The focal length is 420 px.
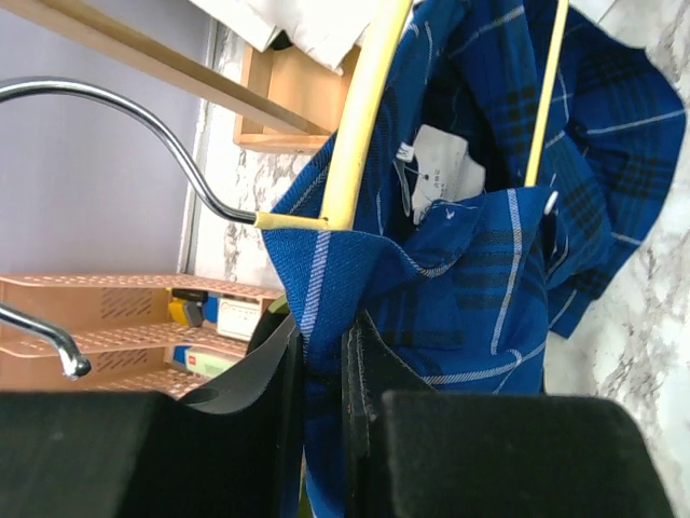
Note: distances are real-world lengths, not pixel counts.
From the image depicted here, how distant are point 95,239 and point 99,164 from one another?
0.350 ft

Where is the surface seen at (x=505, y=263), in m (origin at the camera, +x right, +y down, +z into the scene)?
(0.075, 0.000, 0.202)

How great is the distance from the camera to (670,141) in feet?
1.344

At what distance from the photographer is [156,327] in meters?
0.668

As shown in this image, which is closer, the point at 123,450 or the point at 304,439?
the point at 123,450

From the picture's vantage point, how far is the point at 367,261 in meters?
0.122

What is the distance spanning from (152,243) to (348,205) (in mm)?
648

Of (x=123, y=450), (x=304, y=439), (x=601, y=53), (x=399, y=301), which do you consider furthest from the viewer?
(x=601, y=53)

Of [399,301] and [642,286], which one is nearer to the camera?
[399,301]

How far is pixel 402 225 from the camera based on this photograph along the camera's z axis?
20.2cm

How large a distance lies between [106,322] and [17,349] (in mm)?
136

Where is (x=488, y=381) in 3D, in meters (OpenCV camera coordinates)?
(0.061, 0.051, 0.183)

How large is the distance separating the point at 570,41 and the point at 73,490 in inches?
18.30

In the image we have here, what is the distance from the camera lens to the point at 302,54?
614 millimetres

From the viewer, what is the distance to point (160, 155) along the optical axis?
68.1cm

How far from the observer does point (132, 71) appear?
61.9 cm

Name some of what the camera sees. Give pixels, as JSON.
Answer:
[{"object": "hanger", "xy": [370, 103]}]

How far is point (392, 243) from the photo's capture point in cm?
12.9
